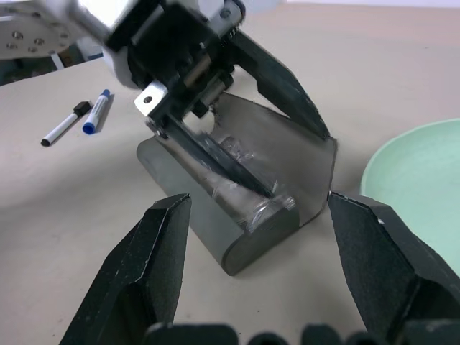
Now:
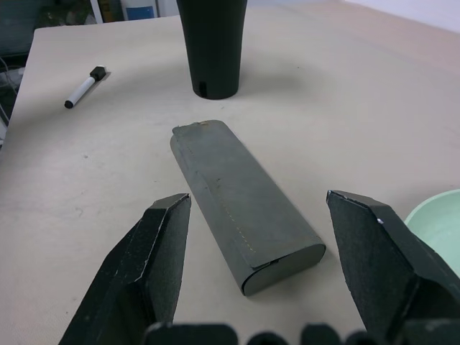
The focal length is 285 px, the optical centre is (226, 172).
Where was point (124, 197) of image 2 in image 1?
[101, 215]
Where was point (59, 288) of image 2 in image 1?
[43, 314]
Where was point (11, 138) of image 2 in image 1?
out of view
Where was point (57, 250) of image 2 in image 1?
[38, 279]
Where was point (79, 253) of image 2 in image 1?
[61, 277]
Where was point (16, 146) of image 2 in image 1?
out of view
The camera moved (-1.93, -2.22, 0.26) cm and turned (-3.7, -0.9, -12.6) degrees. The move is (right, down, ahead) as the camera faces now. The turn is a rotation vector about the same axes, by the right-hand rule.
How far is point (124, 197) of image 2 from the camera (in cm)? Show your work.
In image 1: (101, 215)
Lens distortion: small
Without the rotation = (101, 215) rotated by (3.7, 0.9, 12.6) degrees = (103, 169)
Disparity in y = 169 - 197 = -28 px
Pixels from centre = 169 - 172 = -3 px
Depth = (focal length * move down - pixels from centre * move ahead) / disparity = (285 * (-2.22) - (-3) * 0.26) / (-28) = (-632.7 - (-0.78)) / (-28) = -631.92 / (-28) = 22.6 cm
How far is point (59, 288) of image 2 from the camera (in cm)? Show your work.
In image 1: (43, 314)
Lens distortion: small
Without the rotation = (43, 314) rotated by (3.7, 0.9, 12.6) degrees = (30, 250)
Disparity in y = 250 - 288 = -38 px
Pixels from centre = 250 - 172 = 78 px
Depth = (focal length * move down - pixels from centre * move ahead) / disparity = (285 * (-2.22) - 78 * 0.26) / (-38) = (-632.7 - 20.28) / (-38) = -652.98 / (-38) = 17.2 cm
